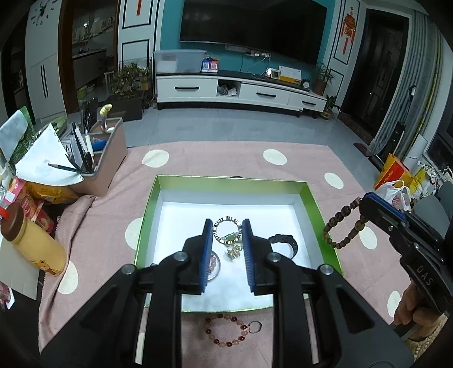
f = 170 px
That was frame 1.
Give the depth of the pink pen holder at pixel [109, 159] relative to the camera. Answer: Around 31.6 cm
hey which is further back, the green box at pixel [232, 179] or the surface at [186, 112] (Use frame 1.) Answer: The surface at [186, 112]
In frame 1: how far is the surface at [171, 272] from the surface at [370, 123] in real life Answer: Around 325.5 cm
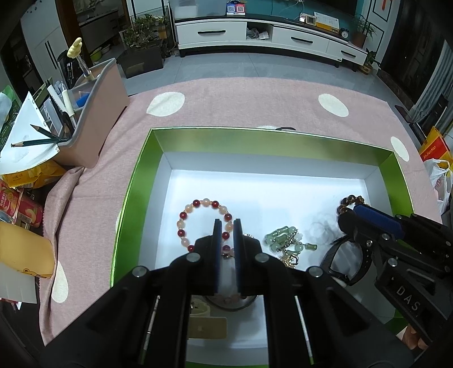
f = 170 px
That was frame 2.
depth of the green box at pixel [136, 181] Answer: Around 12.4 cm
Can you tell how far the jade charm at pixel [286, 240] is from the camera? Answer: Around 15.5 cm
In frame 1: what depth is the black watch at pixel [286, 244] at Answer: Around 29.0 cm
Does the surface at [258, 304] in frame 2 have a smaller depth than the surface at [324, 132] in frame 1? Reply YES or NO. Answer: YES
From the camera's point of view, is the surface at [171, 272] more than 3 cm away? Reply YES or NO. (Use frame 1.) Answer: YES
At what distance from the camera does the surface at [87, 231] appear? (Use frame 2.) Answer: Around 16.5 cm
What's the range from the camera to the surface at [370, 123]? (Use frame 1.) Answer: Around 203.3 cm
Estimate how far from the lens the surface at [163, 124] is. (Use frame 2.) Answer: Around 24.7 cm
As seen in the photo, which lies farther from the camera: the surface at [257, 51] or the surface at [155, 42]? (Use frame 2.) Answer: The surface at [257, 51]
